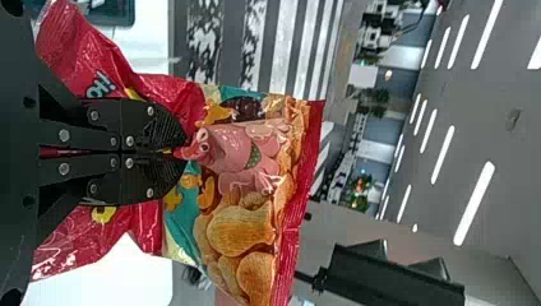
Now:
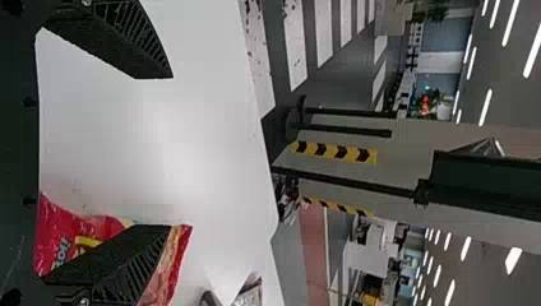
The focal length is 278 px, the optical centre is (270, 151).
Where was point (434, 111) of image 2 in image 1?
[365, 194]
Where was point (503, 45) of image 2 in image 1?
[421, 151]
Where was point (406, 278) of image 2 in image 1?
out of view
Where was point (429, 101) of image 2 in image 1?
[362, 184]
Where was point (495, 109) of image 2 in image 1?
[411, 203]
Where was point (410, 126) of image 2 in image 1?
[331, 211]
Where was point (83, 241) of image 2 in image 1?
out of view
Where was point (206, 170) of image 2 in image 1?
[106, 257]
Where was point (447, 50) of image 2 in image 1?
[383, 142]
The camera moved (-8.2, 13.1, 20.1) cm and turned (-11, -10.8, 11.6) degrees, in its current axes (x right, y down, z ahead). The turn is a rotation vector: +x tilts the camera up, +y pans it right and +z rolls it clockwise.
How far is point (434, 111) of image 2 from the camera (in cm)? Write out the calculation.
Same point in image 1: (365, 194)
Lens distortion: small
With the camera's turn undone = (365, 194) rotated by (11, 10.8, -11.6) degrees = (429, 115)
Parallax in x = 429 - 434 = -5 px, too small to triangulate
Depth by eye ≈ 969.7 cm
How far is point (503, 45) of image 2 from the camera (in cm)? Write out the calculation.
Same point in image 1: (421, 151)
Lens distortion: small
With the camera's turn undone = (421, 151) rotated by (11, 10.8, -11.6) degrees = (494, 51)
Parallax in x = 494 - 503 = -9 px, too small to triangulate
Depth by eye ≈ 672.6 cm
